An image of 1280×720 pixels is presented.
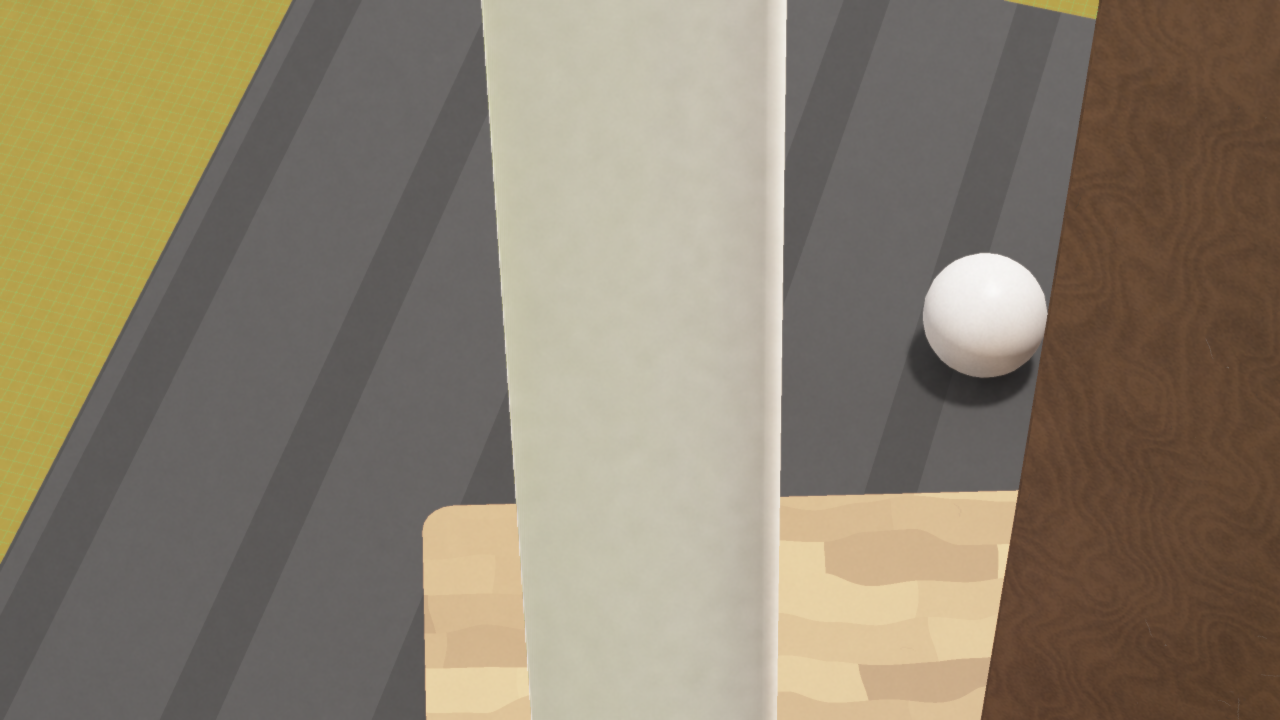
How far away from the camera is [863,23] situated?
114.1cm

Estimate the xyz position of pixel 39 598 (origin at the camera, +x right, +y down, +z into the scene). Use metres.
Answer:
(-0.165, 0.066, 0.977)

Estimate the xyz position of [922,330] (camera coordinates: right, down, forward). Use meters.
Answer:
(0.084, -0.009, 1.052)

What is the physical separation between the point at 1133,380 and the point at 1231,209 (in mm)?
54

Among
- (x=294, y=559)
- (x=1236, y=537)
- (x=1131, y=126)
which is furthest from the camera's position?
(x=294, y=559)

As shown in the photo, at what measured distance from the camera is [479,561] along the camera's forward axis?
0.99 m

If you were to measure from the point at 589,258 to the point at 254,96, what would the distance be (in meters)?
0.60

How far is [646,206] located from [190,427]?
517 mm

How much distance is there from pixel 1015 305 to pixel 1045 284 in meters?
0.05

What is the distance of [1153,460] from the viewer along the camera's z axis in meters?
0.67

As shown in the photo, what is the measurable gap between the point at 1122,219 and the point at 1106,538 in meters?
0.09

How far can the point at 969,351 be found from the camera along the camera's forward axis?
1.02 m

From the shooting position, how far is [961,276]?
40.18 inches

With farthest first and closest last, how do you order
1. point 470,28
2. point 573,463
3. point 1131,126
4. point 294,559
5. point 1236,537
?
1. point 470,28
2. point 294,559
3. point 1236,537
4. point 1131,126
5. point 573,463

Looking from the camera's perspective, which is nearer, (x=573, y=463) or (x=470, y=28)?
(x=573, y=463)

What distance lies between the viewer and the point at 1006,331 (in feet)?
3.33

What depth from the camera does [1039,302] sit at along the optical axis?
3.355 feet

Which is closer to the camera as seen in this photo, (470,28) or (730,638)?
(730,638)

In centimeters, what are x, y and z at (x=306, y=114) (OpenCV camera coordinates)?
(-10.4, -7.6, 110.6)

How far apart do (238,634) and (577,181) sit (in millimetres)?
473

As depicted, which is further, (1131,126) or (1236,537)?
(1236,537)

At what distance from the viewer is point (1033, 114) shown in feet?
3.66

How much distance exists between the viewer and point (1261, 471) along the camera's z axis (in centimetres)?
65.9
